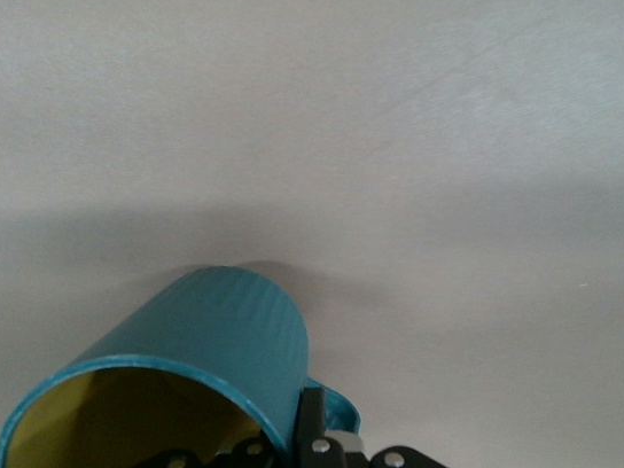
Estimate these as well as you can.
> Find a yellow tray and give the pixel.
I don't see any yellow tray in this image.
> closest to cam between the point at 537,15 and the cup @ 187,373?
The cup @ 187,373.
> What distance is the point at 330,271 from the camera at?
About 22.5 cm.
